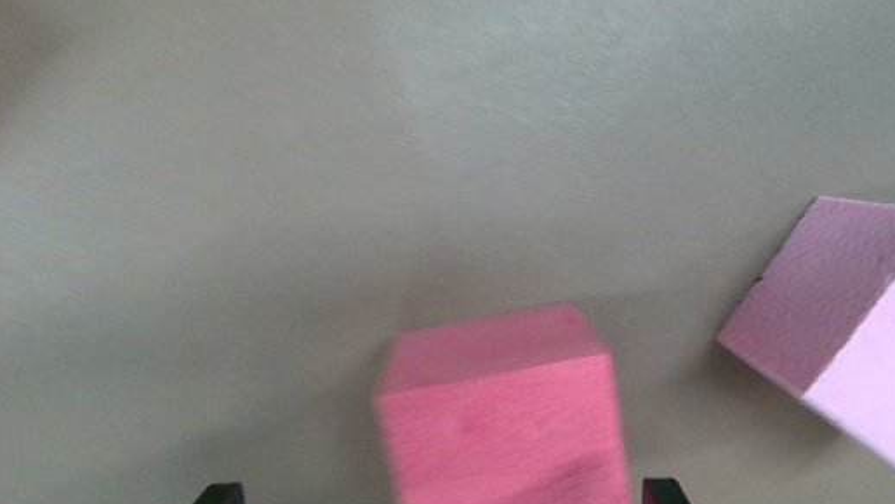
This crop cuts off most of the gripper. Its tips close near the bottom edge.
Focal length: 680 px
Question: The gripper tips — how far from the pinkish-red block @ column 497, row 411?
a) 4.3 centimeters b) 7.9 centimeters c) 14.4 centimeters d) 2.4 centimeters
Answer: d

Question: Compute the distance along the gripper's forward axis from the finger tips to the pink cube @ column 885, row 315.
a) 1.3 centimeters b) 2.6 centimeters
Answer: a

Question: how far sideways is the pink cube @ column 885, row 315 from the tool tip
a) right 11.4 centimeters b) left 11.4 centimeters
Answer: a

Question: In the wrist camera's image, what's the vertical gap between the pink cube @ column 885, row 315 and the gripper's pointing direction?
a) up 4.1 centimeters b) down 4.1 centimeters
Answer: a

